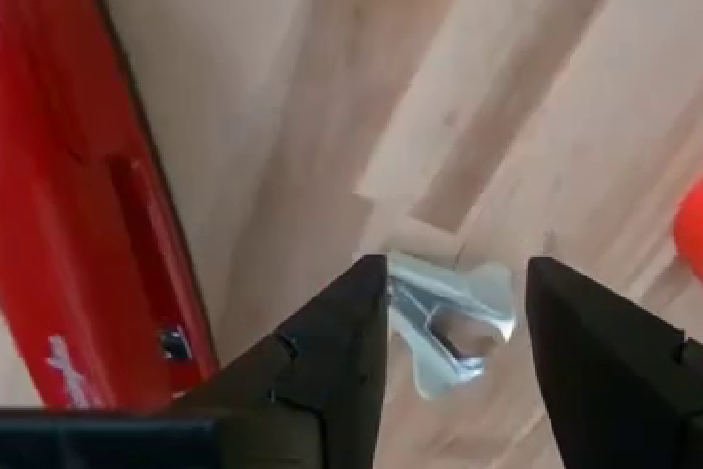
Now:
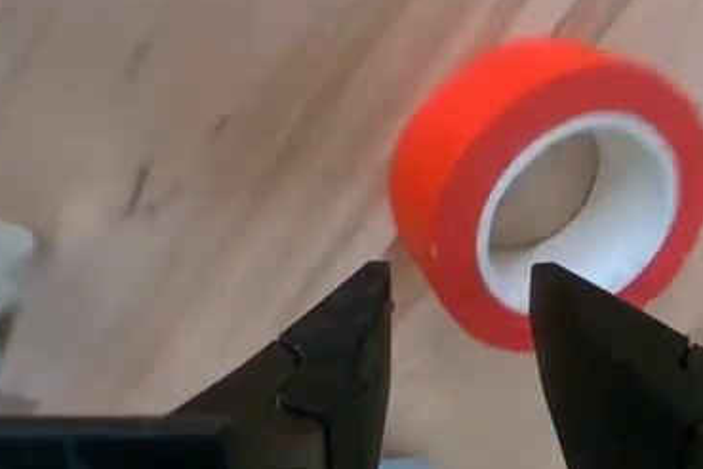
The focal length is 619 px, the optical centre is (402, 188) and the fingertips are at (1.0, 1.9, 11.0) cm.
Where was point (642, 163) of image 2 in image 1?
out of view
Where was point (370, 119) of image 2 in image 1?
[663, 202]
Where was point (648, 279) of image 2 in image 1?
out of view
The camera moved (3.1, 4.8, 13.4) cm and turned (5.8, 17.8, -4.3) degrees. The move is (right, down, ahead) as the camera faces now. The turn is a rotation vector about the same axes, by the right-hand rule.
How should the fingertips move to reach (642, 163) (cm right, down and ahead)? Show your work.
In image 1: out of view, so can't triangulate
Estimated depth: about 13.3 cm
Right of the camera = (x - centre x) * depth / focal length = (642 - 402) * 13.3 / 619 = 5.2 cm
Down from the camera = (y - centre y) * depth / focal length = (163 - 188) * 13.3 / 619 = -0.5 cm
From the fingertips = (right, down, depth) - fingertips = (5.2, -0.5, 13.3) - (1.0, 1.9, 11.0) = (4.2, -2.4, 2.3) cm
Between the fingers? no
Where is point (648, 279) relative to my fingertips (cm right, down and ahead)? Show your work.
In image 1: out of view, so can't triangulate
Estimated depth: about 14.1 cm
Right of the camera = (x - centre x) * depth / focal length = (648 - 402) * 14.1 / 619 = 5.6 cm
Down from the camera = (y - centre y) * depth / focal length = (279 - 188) * 14.1 / 619 = 2.1 cm
From the fingertips = (right, down, depth) - fingertips = (5.6, 2.1, 14.1) - (1.0, 1.9, 11.0) = (4.6, 0.2, 3.1) cm
Between the fingers? no
